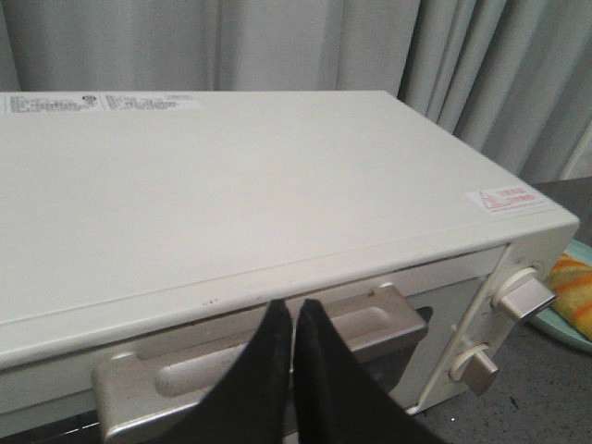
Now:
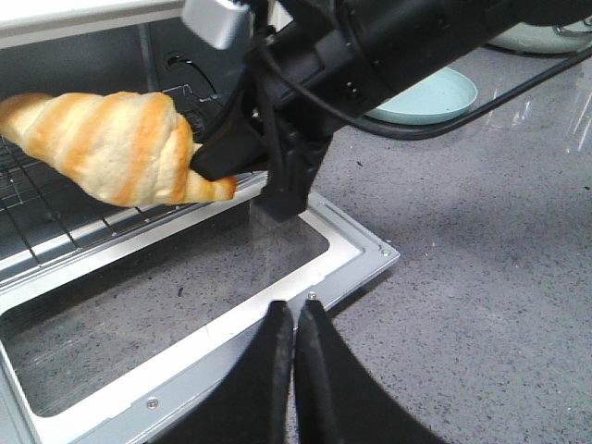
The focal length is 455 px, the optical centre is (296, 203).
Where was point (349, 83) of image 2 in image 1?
out of view
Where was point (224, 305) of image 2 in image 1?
out of view
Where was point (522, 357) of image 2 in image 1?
out of view
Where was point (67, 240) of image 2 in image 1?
out of view
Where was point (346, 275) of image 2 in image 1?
out of view
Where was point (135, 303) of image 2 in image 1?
out of view
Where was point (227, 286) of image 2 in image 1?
out of view
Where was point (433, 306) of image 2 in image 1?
out of view
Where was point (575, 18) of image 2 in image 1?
moved
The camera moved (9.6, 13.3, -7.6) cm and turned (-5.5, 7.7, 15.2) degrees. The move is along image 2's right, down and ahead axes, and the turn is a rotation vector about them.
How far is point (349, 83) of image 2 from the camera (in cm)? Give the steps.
Match in image 1: out of view, so can't triangulate
Estimated depth: about 22.6 cm
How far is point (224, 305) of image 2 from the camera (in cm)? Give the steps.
Match in image 1: out of view, so can't triangulate
Estimated depth: about 35.0 cm
